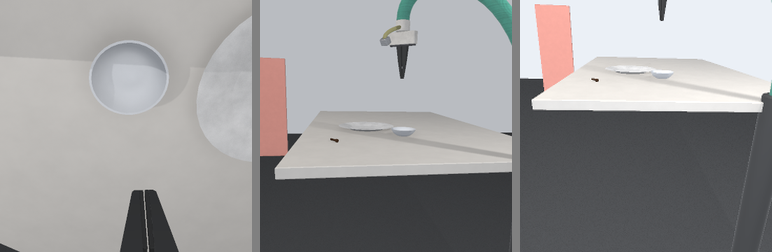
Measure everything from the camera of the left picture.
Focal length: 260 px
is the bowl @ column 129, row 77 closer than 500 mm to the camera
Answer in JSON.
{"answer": true}
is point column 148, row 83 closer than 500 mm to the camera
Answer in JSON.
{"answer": true}
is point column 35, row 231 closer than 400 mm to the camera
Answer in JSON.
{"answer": false}
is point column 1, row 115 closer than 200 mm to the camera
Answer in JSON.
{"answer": false}
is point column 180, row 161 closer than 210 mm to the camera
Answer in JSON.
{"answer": false}
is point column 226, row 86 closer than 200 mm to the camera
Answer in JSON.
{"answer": false}
